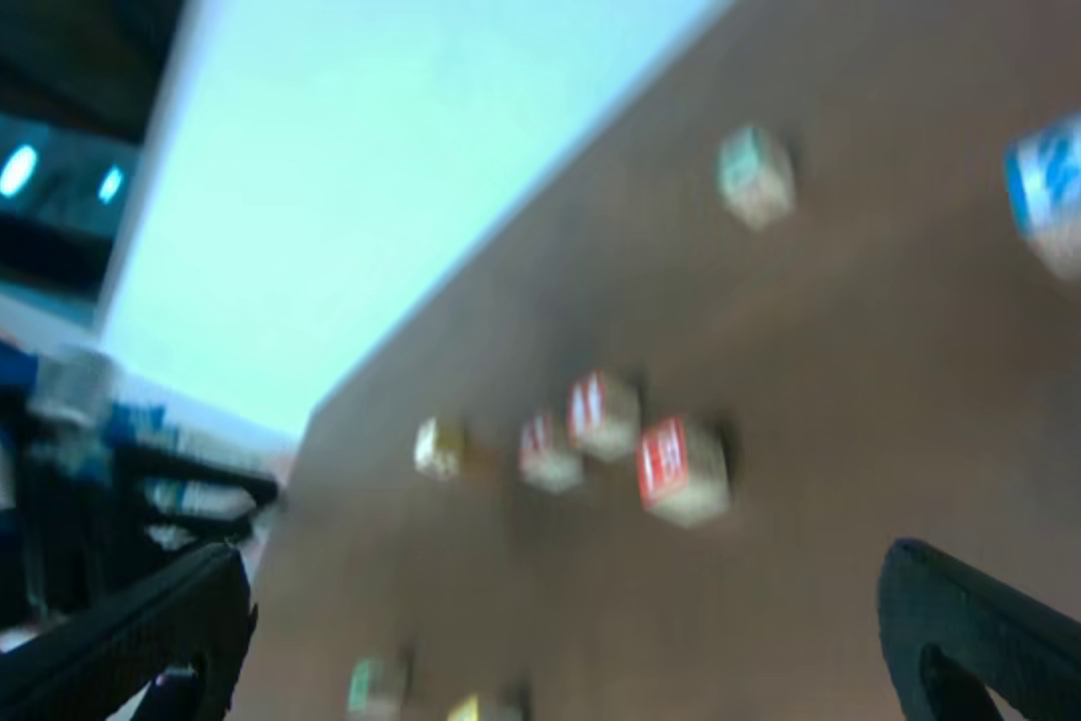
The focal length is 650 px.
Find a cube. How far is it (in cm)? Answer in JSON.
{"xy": [1077, 193], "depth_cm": 20.6}
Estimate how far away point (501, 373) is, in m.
0.570
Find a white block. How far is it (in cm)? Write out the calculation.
Position in the image: (549, 459)
Opposite edges: (524, 426), (567, 489)
Size in pixels = sqrt((567 - 524)**2 + (489 - 426)**2) = 76 px
Physical size ~ 4.9 cm
Depth = focal length * physical size / size in pixels = 650 * 4.9 / 76 = 41.9 cm
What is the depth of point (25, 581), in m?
0.265
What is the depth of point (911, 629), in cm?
8.5
